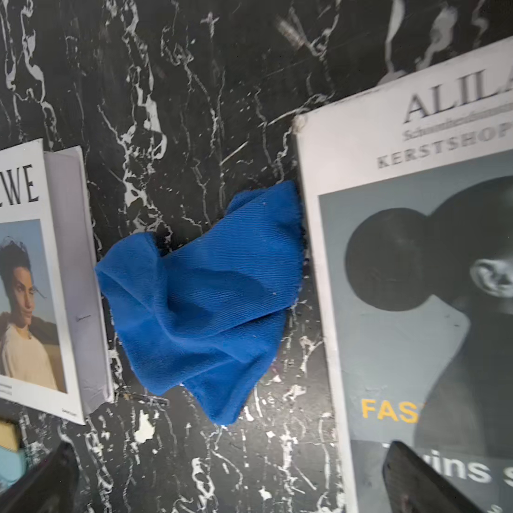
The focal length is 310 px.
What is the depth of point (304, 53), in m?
0.220
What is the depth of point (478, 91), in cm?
15.5
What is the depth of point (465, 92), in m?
0.157
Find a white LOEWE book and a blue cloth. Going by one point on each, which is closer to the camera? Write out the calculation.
White LOEWE book: pixel (21, 187), depth: about 30.9 cm
Blue cloth: pixel (200, 303), depth: about 24.1 cm
Compare the depths: 24.1 < 30.9
Closer: blue cloth
